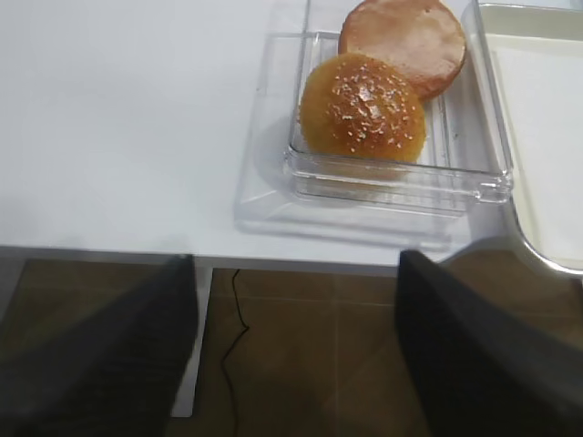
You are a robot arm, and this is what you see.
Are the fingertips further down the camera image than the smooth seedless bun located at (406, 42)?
Yes.
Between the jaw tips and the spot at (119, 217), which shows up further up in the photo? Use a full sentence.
In the photo, the spot at (119, 217) appears further up.
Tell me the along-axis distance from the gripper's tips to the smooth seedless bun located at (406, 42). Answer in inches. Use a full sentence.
The fingertips would draw even with the smooth seedless bun located at (406, 42) after a forward move of 10.2 inches.
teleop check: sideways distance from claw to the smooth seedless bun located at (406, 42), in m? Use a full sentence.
The horizontal offset in the image from the tool tip to the smooth seedless bun located at (406, 42) is 0.089 meters to the right.
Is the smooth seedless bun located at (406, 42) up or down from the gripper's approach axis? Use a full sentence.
In the tool frame, pointing straight at the smooth seedless bun located at (406, 42) requires the gripper to move up.
